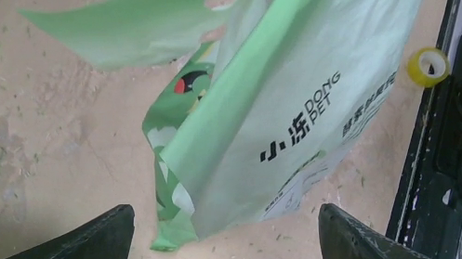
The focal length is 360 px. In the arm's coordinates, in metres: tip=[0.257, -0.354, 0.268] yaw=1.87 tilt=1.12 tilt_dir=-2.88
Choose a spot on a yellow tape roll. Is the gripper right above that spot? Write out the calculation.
Yellow tape roll: pixel (428, 67)
Going straight down, the gripper lands at: (215, 241)
Gap right in the picture ≈ 0.266 m
Gap up in the picture ≈ 0.216 m
Picture right, in the arm's axes = (cos(yaw), sin(yaw)) = (cos(1.87), sin(1.87)) = (-0.295, 0.956)
Picture up, in the arm's axes = (-sin(yaw), cos(yaw)) = (-0.956, -0.295)
Move = gap right · picture right + gap up · picture up = 0.266 · (-0.295, 0.956) + 0.216 · (-0.956, -0.295) = (-0.285, 0.191) m
Goal = tip + move = (0.257, -0.354) + (-0.285, 0.191) = (-0.028, -0.163) m
Distance to move = √((-0.285)² + 0.191²) = 0.343 m
Lined up (within 0.02 m)? 0.343 ≥ 0.02, so no
